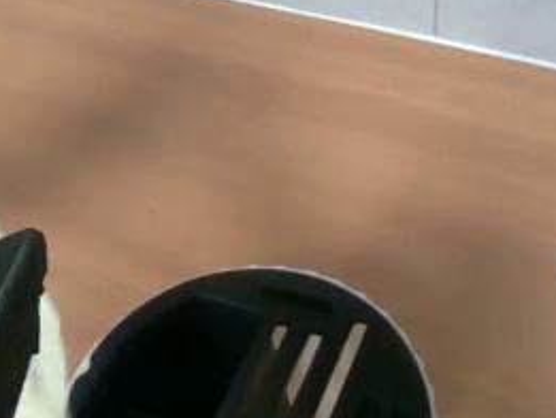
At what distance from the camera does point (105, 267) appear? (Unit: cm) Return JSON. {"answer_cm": 56.0}
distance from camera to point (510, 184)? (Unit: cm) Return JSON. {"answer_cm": 55.6}
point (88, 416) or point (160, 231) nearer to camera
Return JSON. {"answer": "point (88, 416)"}
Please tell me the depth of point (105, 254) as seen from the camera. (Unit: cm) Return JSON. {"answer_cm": 56.9}
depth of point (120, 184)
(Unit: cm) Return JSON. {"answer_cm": 62.2}
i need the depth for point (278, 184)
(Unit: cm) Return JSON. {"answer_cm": 59.4}
